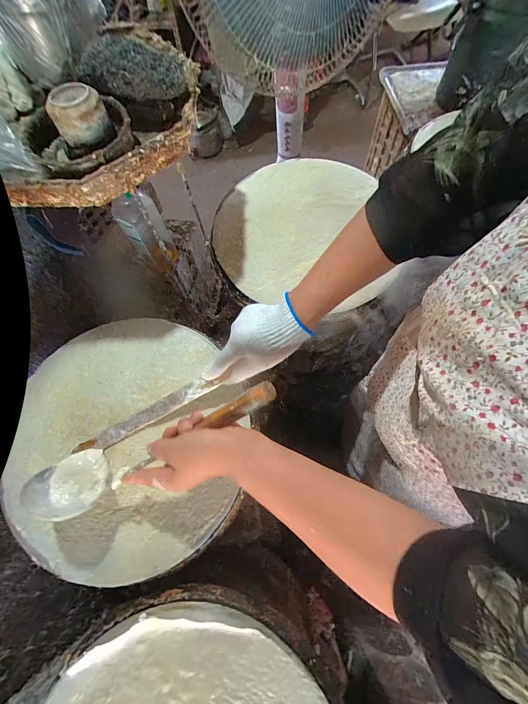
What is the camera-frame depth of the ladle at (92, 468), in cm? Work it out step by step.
Edge pixels: (27, 512), (271, 383)
Actual size across the view ~ 34.5 cm
Apparent size = sqrt((271 - 27)**2 + (512 - 383)**2) = 276 px
Focal length ~ 290 px
Depth = focal length * actual size / apparent size = 290 * 34.5 / 276 = 36.2 cm
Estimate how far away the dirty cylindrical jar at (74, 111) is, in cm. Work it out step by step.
Edge pixels: (64, 83), (94, 145)
Actual size across the view ~ 9.0 cm
Apparent size = sqrt((94 - 64)**2 + (145 - 83)**2) = 69 px
Depth = focal length * actual size / apparent size = 290 * 9.0 / 69 = 37.8 cm
